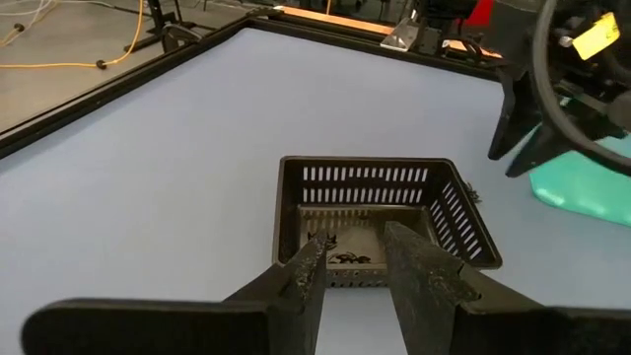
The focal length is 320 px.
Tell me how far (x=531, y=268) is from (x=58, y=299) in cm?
38.1

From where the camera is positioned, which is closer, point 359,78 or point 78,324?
point 78,324

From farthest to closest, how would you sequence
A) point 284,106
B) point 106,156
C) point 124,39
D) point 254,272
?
point 124,39, point 284,106, point 106,156, point 254,272

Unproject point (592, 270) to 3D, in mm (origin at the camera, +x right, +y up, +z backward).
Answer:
(239, -79, -276)

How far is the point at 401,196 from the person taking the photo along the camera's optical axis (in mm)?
307

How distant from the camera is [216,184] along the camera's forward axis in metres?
0.328

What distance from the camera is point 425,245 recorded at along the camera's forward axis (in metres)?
0.085

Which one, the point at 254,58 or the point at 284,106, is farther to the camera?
the point at 254,58

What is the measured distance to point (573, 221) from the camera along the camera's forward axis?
1.038 feet

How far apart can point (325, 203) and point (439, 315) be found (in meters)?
0.242

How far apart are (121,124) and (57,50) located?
317.3cm

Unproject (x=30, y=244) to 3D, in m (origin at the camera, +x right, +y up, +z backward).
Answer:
(-0.244, -0.053, -0.267)

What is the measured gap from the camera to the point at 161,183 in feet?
1.068

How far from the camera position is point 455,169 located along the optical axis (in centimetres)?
28.0

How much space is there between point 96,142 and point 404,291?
407 millimetres

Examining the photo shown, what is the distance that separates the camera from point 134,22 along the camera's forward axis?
322.8 cm

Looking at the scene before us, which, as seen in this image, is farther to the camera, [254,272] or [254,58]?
[254,58]

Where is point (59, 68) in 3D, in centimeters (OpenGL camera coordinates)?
(-201.3, 87.4, -245.5)

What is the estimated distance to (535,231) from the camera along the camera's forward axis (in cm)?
30.5

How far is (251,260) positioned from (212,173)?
4.72 inches

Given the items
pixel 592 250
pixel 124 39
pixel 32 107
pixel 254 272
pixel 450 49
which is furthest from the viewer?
pixel 124 39

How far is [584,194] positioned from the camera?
1.025 ft

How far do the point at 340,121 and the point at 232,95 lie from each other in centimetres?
16.5
